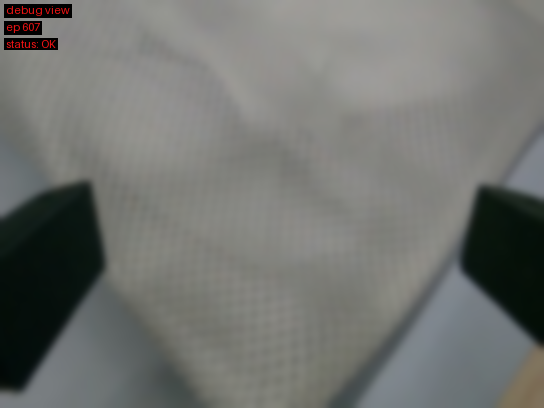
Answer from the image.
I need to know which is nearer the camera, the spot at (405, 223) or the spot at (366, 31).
spot at (405, 223)
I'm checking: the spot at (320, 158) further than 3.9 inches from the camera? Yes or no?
Yes.
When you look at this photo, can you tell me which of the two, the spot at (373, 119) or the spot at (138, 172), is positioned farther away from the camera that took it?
spot at (373, 119)
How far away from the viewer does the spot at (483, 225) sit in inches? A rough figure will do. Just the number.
3
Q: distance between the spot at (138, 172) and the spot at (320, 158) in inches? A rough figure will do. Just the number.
3
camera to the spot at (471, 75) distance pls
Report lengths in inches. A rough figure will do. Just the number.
7
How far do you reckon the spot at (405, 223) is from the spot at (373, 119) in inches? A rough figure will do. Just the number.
2
